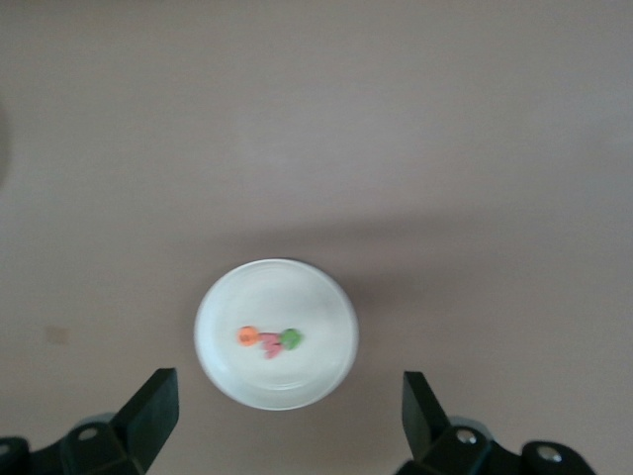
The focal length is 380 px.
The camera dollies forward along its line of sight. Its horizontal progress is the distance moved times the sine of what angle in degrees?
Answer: 8
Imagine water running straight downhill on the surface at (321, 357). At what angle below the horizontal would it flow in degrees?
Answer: 16
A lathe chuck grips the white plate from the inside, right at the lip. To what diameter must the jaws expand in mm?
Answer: 188
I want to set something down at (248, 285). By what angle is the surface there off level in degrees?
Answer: 7
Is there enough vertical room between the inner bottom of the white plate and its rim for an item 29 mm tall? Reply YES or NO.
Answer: NO.
